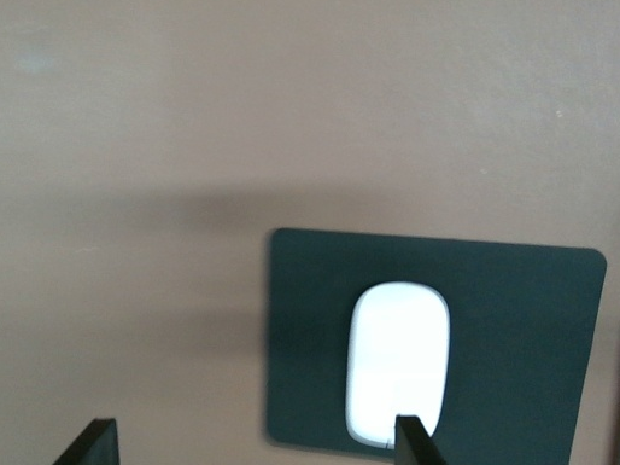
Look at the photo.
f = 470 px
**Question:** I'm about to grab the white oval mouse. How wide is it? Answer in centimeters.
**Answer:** 6.2 cm

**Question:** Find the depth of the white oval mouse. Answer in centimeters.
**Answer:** 29.3 cm

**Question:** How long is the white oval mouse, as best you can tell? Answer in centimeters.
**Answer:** 11.0 cm

